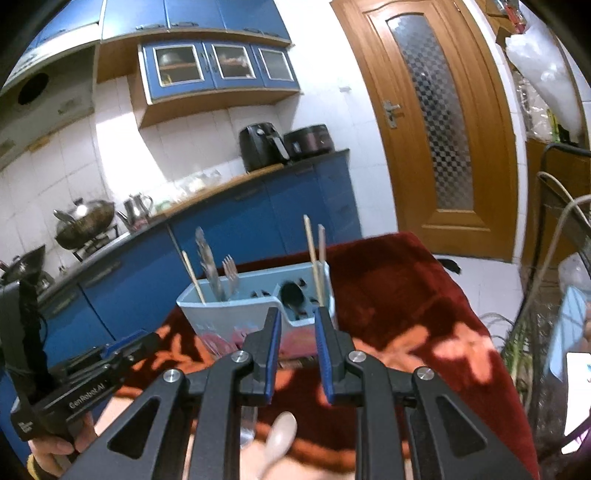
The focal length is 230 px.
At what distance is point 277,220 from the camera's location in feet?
3.449

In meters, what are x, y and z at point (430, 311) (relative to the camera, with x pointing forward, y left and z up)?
(0.268, -0.186, -0.076)

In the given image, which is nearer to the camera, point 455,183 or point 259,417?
point 259,417

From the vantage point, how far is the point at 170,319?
0.443 m

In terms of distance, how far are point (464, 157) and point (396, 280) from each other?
116.6 cm

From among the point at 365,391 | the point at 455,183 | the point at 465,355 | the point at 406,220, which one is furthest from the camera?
the point at 406,220

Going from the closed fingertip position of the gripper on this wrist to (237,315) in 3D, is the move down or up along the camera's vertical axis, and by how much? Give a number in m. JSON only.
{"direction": "down", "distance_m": 0.028}

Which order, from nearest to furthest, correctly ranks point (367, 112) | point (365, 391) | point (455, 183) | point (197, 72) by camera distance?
point (365, 391) → point (197, 72) → point (455, 183) → point (367, 112)

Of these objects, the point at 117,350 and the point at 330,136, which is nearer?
the point at 117,350

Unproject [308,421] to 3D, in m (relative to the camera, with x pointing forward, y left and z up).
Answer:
(0.187, -0.013, -0.169)

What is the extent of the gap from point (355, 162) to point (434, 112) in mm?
666

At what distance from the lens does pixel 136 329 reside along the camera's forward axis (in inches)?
23.89

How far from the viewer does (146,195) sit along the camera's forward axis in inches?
39.29

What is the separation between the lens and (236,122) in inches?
52.82

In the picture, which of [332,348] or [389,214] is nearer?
[332,348]

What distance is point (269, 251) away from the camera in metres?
1.034

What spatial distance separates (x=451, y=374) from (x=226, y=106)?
1.653 meters

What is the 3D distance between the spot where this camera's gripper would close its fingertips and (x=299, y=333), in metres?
0.118

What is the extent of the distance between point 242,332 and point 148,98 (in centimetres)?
109.1

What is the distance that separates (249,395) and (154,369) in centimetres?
36.1

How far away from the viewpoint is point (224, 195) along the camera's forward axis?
2.719 ft

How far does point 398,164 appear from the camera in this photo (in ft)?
4.051

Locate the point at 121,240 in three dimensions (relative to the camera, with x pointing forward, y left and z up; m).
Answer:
(0.558, 0.552, 0.050)

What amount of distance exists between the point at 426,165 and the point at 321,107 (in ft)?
2.681

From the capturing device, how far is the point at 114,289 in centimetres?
55.0

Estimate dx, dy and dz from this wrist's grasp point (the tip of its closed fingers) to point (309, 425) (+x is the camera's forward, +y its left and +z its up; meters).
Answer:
(0.053, -0.012, -0.134)

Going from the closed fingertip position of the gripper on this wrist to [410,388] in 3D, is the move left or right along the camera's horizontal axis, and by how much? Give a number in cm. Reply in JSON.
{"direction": "right", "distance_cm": 4.1}
